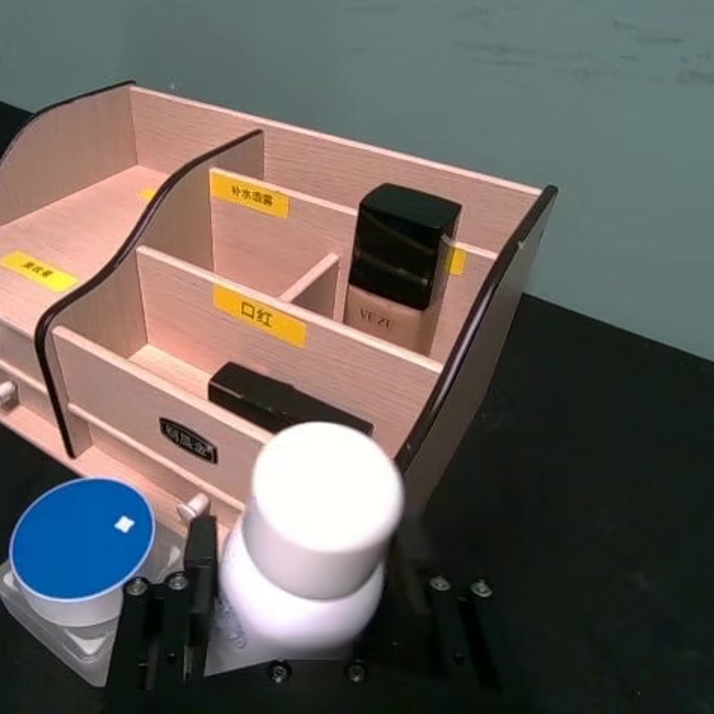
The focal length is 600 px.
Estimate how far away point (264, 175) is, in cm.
36.5
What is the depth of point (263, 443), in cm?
21.6
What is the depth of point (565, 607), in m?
0.263
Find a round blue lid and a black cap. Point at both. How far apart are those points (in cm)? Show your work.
Round blue lid: at (80, 541), depth ~ 22.2 cm
Black cap: at (403, 230), depth ~ 23.7 cm
Difference in the image plane ~ 17.2 cm
Depth difference = 23.7 - 22.2 = 1.5 cm
Distance = sqrt(difference in the image plane**2 + depth difference**2) = sqrt(17.2**2 + 1.5**2) = 17.3 cm
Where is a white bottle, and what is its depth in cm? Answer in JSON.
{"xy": [326, 547], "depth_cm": 11.8}
